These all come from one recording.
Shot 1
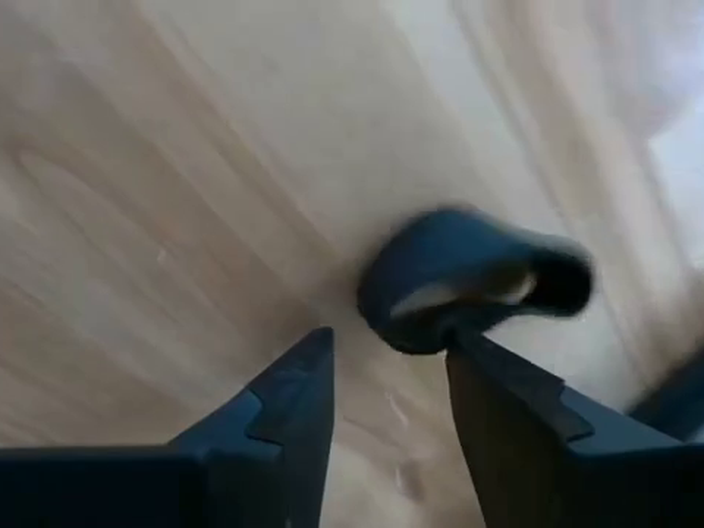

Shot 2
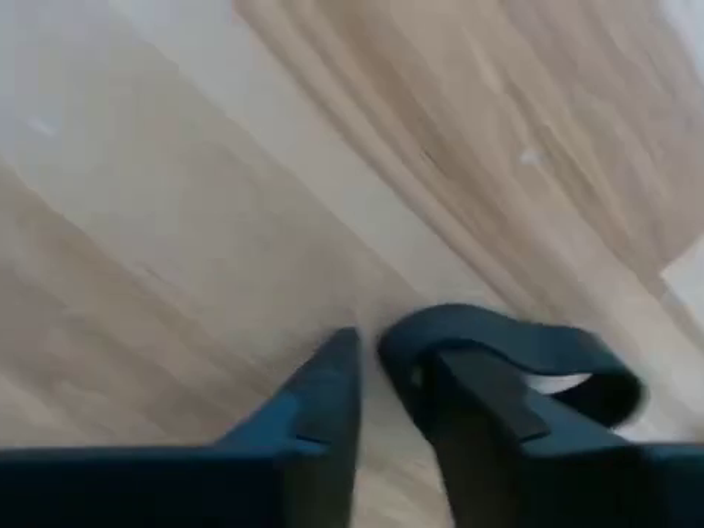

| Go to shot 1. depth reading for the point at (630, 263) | 14.4 centimetres |
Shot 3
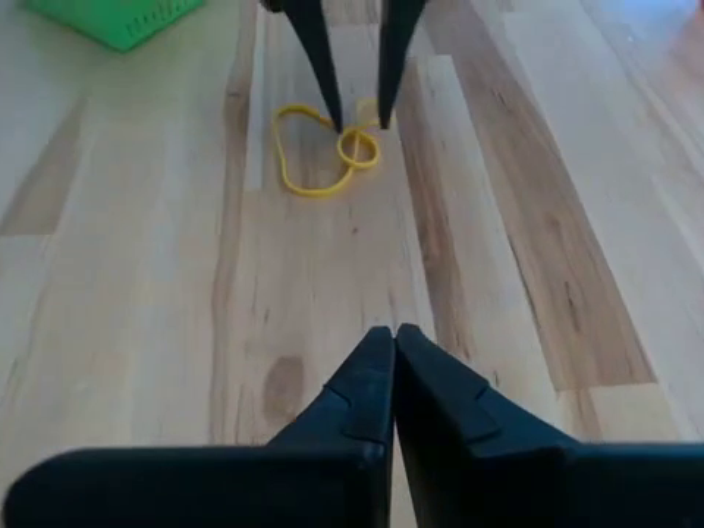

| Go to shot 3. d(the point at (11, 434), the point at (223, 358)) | 8.5 centimetres |
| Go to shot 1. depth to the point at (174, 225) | 9.4 centimetres |
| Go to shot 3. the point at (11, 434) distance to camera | 18.4 centimetres |
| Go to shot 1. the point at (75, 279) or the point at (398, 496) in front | The point at (75, 279) |
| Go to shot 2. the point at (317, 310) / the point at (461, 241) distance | 3.5 centimetres |
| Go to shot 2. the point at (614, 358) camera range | 12.0 centimetres |
